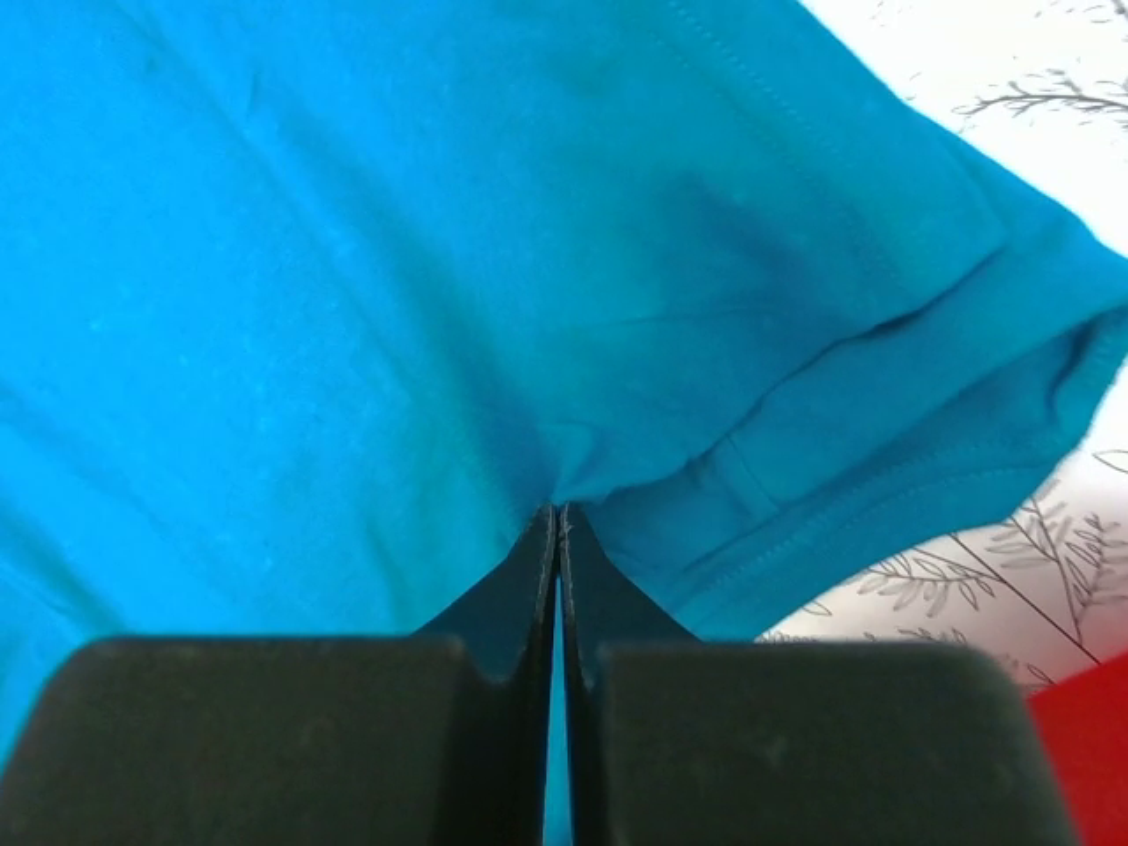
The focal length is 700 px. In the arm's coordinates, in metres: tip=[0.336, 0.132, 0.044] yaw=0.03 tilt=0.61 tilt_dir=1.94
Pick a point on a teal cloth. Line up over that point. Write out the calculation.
Teal cloth: at (371, 277)
Spot straight below the gripper: (587, 470)
Gap right in the picture ≈ -0.057 m
Gap up in the picture ≈ 0.048 m
Picture right, in the arm's axes = (cos(yaw), sin(yaw)) = (cos(0.03), sin(0.03)) = (1.000, 0.030)
Picture up, in the arm's axes = (-sin(yaw), cos(yaw)) = (-0.030, 1.000)
Move = gap right · picture right + gap up · picture up = -0.057 · (1.000, 0.030) + 0.048 · (-0.030, 1.000) = (-0.058, 0.046) m
Target = tip + move = (0.336, 0.132) + (-0.058, 0.046) = (0.278, 0.178) m
Distance to move = √((-0.058)² + 0.046²) = 0.074 m
Already lined up (within 0.02 m)? 0.074 ≥ 0.02, so no
